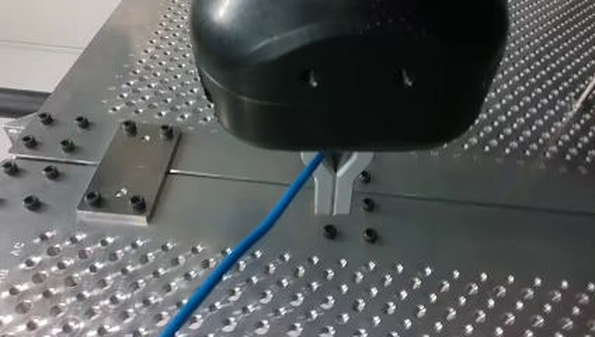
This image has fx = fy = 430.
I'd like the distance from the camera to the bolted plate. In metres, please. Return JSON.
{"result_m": 0.325}
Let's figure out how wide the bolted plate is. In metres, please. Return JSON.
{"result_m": 0.054}
